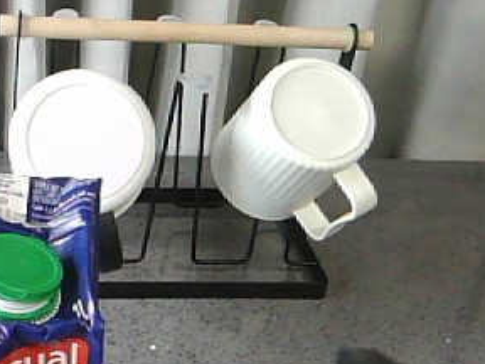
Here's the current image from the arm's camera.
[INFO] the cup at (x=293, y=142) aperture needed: 10 centimeters
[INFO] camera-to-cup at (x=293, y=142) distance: 49 centimeters
